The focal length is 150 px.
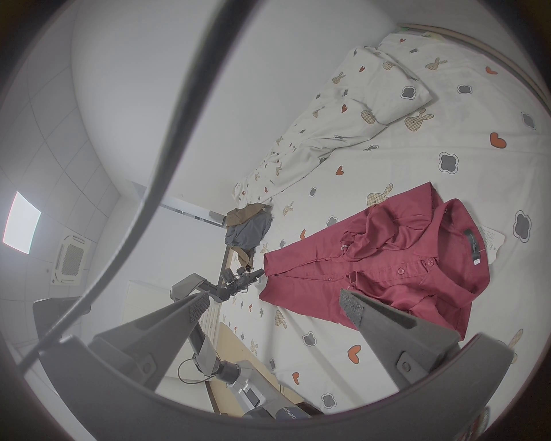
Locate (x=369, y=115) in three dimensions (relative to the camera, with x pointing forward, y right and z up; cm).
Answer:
(33.6, 27.8, 31.1)

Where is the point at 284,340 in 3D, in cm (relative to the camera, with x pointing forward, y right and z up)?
(42.7, 3.1, -41.0)

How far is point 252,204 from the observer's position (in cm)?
96.9

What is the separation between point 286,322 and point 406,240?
444mm

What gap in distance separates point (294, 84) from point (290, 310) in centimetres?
117.9

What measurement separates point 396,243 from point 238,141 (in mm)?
1331

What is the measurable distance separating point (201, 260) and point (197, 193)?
184.9 centimetres

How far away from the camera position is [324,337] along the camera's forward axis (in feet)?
1.025

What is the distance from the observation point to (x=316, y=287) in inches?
14.99

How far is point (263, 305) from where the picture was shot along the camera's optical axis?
629 mm

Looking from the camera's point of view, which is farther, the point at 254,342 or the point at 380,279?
the point at 254,342

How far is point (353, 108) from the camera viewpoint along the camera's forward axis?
0.403 meters

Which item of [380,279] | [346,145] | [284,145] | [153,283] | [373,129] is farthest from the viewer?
[153,283]

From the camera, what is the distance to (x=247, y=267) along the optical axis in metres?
0.905

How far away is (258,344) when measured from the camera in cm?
54.1

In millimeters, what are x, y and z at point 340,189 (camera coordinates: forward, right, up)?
(461, 213, 101)

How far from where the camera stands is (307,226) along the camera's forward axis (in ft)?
1.825

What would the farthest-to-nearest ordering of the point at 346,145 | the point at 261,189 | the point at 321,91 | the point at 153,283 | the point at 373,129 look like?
the point at 153,283
the point at 261,189
the point at 321,91
the point at 346,145
the point at 373,129

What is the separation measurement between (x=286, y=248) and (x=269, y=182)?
0.613 m

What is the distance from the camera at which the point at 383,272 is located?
10.07 inches

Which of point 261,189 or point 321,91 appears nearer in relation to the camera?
point 321,91

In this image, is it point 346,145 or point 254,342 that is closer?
point 346,145

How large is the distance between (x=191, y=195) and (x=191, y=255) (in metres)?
1.652
